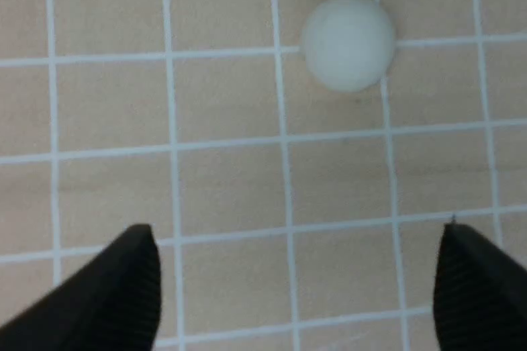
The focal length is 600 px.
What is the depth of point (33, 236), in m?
0.245
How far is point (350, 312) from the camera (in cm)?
26.3
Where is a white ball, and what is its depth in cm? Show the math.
Pixel: (348, 31)
Edges: (301, 43), (395, 43)
Apparent size = 395 - 301 = 94 px
Physical size ~ 3.8 cm
Distance = focal length * physical size / apparent size = 600 * 3.8 / 94 = 24.3 cm
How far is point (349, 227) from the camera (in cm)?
26.7
